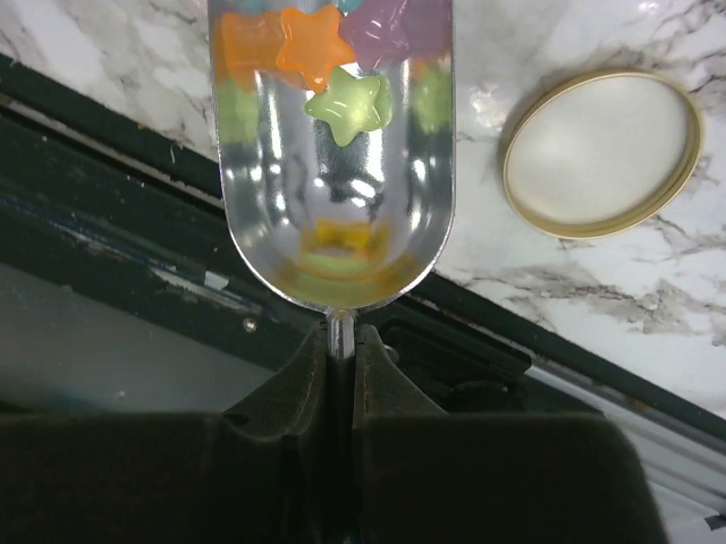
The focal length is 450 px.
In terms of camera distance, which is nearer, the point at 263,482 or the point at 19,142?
the point at 263,482

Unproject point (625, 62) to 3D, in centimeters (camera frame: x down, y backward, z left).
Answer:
(-9.1, -18.9, -11.1)

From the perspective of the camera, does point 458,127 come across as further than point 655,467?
No

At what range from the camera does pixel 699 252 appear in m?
0.245

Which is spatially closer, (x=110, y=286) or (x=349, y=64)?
(x=349, y=64)

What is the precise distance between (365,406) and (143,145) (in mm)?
229

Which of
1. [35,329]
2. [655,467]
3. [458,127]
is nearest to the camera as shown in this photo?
[458,127]

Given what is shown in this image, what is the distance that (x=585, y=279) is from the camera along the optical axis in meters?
0.267

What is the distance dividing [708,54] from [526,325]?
0.180 metres

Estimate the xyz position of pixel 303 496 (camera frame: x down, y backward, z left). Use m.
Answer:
(0.030, -0.059, 0.008)

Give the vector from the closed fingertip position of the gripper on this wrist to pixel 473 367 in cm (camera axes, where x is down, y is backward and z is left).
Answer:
(4.8, -17.5, -8.4)

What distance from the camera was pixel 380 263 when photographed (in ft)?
0.387

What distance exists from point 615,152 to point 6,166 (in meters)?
0.341

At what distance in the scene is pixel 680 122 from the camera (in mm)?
200

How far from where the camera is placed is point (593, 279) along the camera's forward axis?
0.266m

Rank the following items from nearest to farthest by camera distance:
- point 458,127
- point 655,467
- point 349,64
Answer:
point 349,64 → point 458,127 → point 655,467

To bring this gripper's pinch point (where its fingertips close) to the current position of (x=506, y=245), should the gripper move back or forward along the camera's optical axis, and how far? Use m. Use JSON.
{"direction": "forward", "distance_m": 0.109}

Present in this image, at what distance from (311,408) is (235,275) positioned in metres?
0.239

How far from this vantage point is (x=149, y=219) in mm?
280

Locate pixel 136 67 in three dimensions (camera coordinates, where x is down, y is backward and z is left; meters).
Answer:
(-0.102, -0.216, 0.112)

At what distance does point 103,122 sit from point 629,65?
0.859 ft

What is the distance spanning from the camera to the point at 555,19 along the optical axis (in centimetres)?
18.2

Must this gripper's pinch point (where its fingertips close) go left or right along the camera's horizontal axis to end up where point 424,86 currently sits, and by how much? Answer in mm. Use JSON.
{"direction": "right", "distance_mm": 21}

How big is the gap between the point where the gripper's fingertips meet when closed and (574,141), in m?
0.149

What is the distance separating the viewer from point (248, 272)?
298 millimetres

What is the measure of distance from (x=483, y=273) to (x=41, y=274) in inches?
12.29

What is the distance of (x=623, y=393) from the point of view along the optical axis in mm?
342
